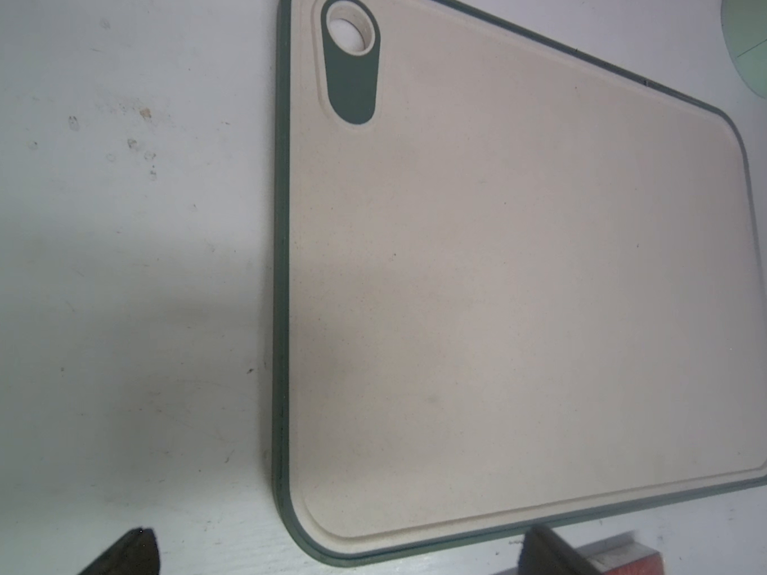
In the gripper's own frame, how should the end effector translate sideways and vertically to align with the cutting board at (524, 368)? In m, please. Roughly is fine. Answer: Right by 0.10 meters, down by 0.03 meters.
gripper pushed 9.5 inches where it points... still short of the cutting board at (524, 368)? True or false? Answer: False.
